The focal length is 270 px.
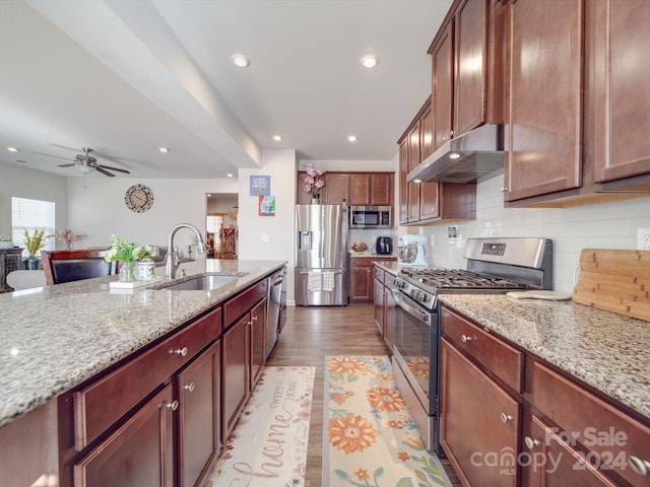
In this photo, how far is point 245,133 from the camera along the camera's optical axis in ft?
11.4

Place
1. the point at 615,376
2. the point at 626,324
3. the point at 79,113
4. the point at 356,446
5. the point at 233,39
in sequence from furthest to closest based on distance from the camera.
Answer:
the point at 79,113 → the point at 233,39 → the point at 356,446 → the point at 626,324 → the point at 615,376

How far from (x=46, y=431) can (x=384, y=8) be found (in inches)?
91.4

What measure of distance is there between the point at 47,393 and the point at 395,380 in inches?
80.9

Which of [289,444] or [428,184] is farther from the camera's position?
[428,184]

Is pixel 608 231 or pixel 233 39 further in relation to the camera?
pixel 233 39

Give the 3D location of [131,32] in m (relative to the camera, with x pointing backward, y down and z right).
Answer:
(-1.47, -1.16, -1.07)

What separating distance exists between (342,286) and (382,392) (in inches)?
94.6

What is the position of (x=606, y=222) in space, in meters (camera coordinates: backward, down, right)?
(-1.15, -0.09, 1.22)

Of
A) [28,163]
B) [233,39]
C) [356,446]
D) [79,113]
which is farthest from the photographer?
[28,163]

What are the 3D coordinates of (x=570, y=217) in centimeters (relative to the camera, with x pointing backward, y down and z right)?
(-133, -13, 122)

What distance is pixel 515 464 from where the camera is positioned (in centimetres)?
81

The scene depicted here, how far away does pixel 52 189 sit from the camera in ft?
20.1

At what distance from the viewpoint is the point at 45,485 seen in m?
0.51

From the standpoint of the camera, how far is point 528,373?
0.77 m

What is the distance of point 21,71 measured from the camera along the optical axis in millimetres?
2324

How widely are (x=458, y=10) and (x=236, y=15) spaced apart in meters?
1.36

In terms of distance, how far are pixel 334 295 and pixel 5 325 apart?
3.75 meters

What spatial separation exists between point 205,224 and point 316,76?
17.3ft

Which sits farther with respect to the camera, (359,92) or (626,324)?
(359,92)

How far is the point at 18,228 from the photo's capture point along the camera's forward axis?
215 inches

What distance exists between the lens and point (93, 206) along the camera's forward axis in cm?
654

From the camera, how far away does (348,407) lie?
5.98ft
